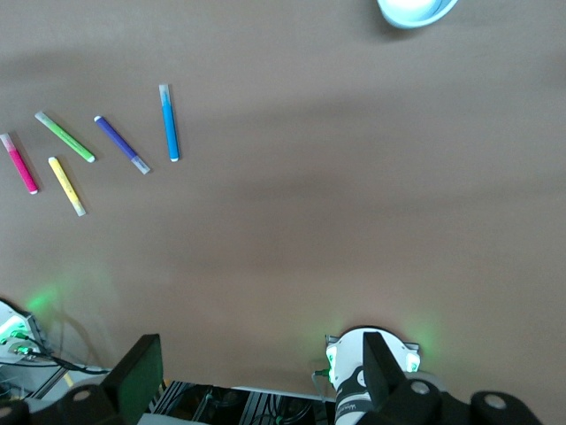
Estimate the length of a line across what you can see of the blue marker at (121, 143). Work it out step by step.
Physical size ≈ 13.4 cm
Opposite edges: (96, 116), (148, 172)
Size in pixels = √((148 − 96)² + (172 − 116)²) = 76 px
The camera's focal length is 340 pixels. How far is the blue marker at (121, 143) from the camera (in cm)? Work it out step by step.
Depth = focal length × physical size ÷ size in pixels = 340 × 13.4 ÷ 76 = 59.9 cm
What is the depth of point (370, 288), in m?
0.646
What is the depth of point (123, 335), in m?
0.906
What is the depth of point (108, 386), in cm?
11.3
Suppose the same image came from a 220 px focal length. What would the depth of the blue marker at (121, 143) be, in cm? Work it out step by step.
Depth = focal length × physical size ÷ size in pixels = 220 × 13.4 ÷ 76 = 38.8 cm
